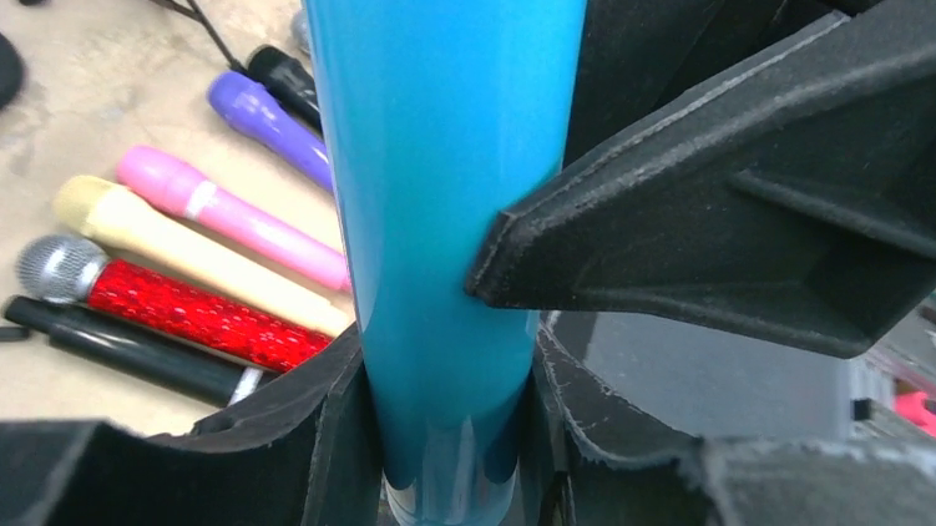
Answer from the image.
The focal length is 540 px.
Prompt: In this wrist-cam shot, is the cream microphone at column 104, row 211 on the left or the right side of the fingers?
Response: left

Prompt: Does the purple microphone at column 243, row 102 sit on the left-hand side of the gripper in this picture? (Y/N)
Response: Y

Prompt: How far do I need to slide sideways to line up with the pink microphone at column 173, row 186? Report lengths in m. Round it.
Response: left: 0.24 meters

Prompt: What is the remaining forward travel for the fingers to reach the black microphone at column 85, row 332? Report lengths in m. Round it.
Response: about 0.11 meters

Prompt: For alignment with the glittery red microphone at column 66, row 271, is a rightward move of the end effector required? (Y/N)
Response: N

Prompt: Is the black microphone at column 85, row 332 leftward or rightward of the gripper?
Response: left

